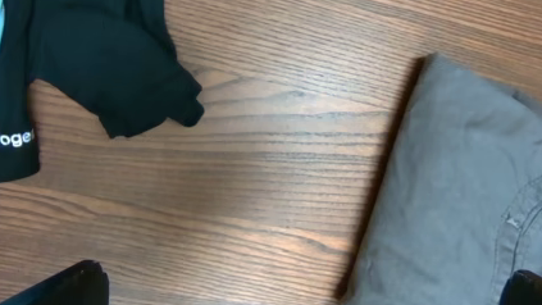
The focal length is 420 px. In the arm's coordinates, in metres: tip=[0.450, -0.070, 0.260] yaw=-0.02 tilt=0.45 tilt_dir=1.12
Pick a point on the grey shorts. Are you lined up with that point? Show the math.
Grey shorts: at (515, 182)
Where the gripper would land: (245, 161)
Gap right in the image ≈ 0.231 m
Gap up in the image ≈ -0.017 m
Image right, in the arm's axes = (cos(yaw), sin(yaw)) = (cos(-0.02), sin(-0.02)) = (1.000, -0.020)
Image up, in the arm's axes = (-sin(yaw), cos(yaw)) = (0.020, 1.000)
Move = gap right × image right + gap up × image up = 0.231 × (1.000, -0.020) + (-0.017) × (0.020, 1.000) = (0.231, -0.022) m
Goal = tip + move = (0.450, -0.070) + (0.231, -0.022) = (0.681, -0.092) m
Length of the move = √(0.231² + (-0.022)²) = 0.232 m
Lined up (within 0.02 m)? 0.232 ≥ 0.02, so no
